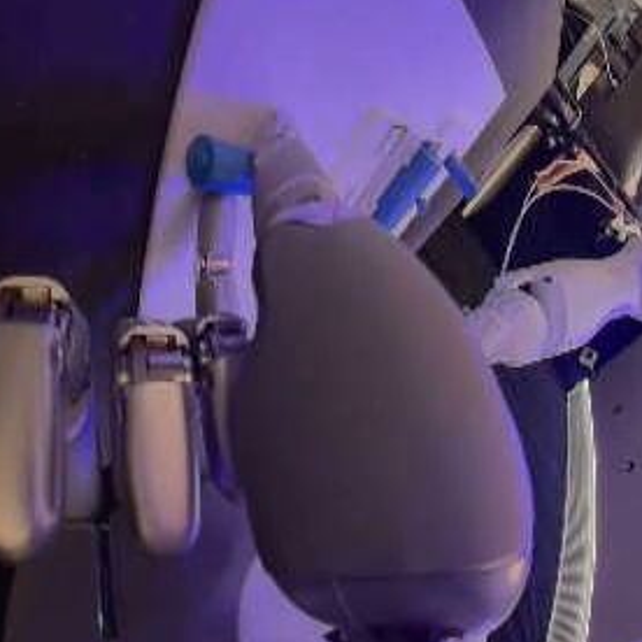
The distance between the camera and the point at (550, 331) comes out to 0.399 m.
The distance between the camera and the point at (368, 126) comes out to 0.162 m.
The distance between the camera and the point at (308, 110) comes out to 0.121 m.
The distance between the camera and the point at (150, 152) comes out to 0.086 m.
The distance between the camera and the point at (454, 166) comes out to 0.283 m.
The distance between the camera and the point at (277, 91) comes out to 0.102 m.
The point at (291, 98) has a depth from the camera of 0.109 m.
